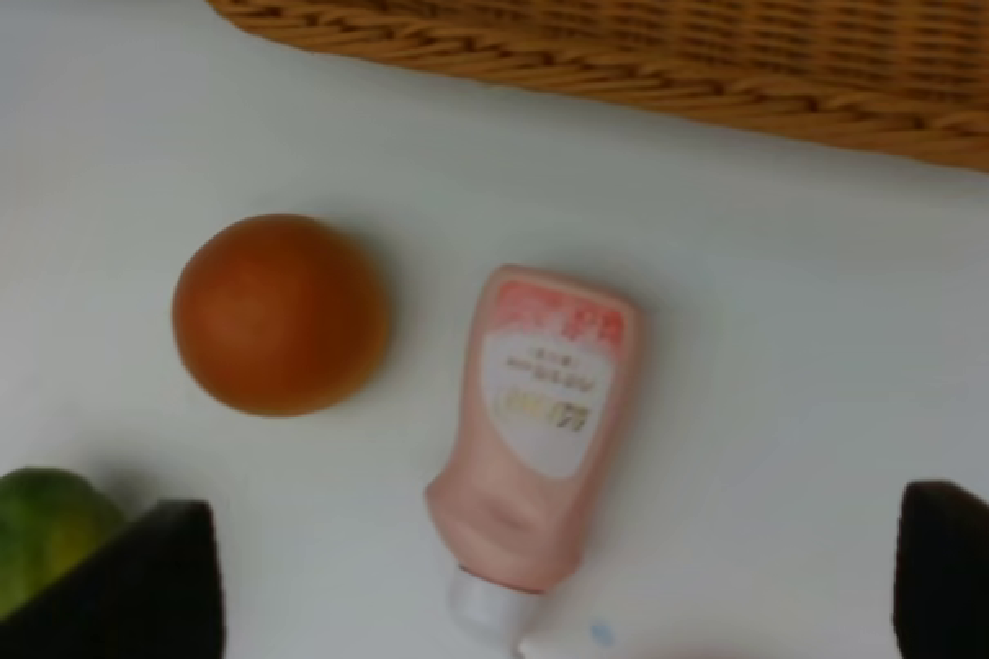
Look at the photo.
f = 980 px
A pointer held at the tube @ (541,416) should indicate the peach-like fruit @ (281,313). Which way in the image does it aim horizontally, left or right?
left
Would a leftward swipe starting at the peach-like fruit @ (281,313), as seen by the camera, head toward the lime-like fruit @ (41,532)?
yes
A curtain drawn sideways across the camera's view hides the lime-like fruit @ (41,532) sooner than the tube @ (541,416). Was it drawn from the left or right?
left
